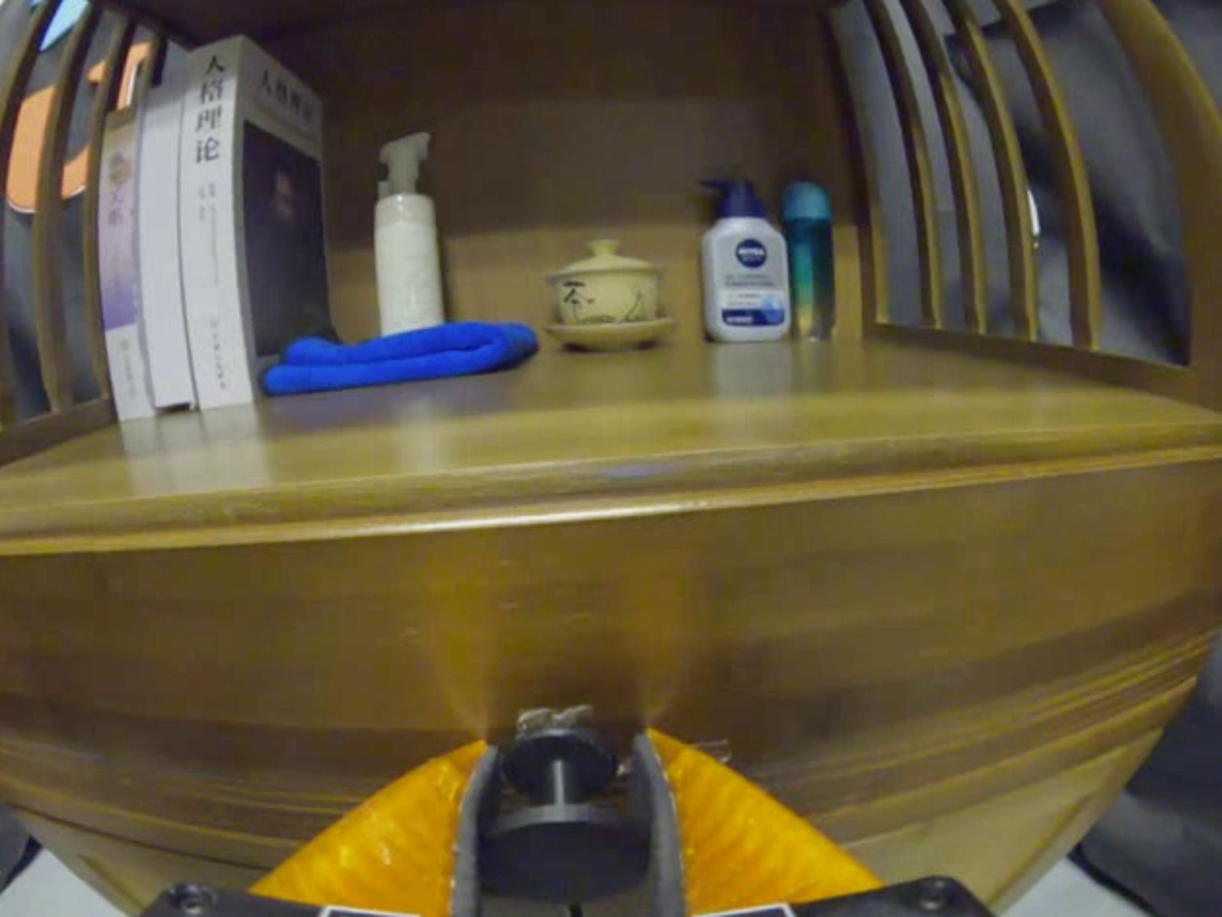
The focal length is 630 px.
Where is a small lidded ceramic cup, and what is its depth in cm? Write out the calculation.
Location: (606, 293)
Edge pixels: (551, 296), (662, 296)
Apparent size = 662 - 551 = 111 px
Real size ≈ 7.1 cm
Depth = focal length * real size / apparent size = 630 * 7.1 / 111 = 40.3 cm
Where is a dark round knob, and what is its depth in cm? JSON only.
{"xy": [561, 764], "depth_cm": 12.7}
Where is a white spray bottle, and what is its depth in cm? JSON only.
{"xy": [407, 242], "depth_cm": 37.7}
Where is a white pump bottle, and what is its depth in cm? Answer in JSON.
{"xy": [744, 267], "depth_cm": 40.2}
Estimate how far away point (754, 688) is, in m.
0.139
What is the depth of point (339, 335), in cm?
44.3
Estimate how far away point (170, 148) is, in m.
0.241
